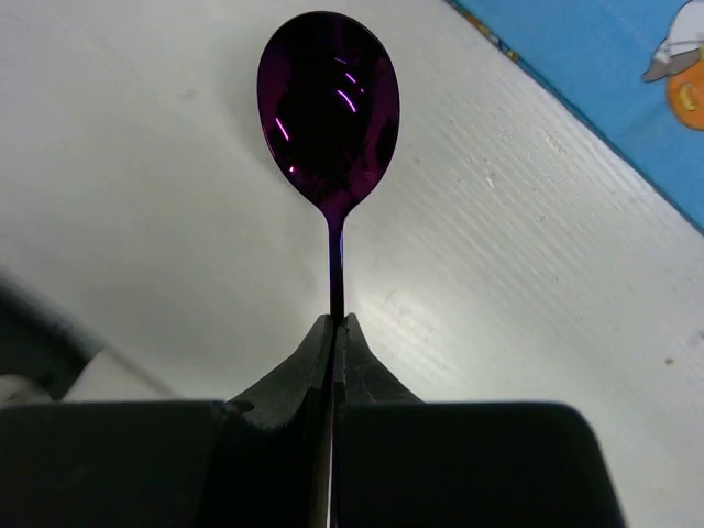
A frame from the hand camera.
Guess how far the spot at pixel 483,345 is from the lens. (Unit: metres)
Depth: 0.189 meters.
How far is the spot at pixel 603,364 from where the picture was taken in metres?
I'd estimate 0.189 meters.
Straight-line distance, the spot at pixel 117,107 to the spot at pixel 650,116 in metres?
The distance is about 0.197 meters.
From this vantage point, how far off is the spot at pixel 287,216 in metres?
About 0.176 meters.
nearer the camera? the spot at pixel 650,116 or the spot at pixel 198,372
It's the spot at pixel 650,116.
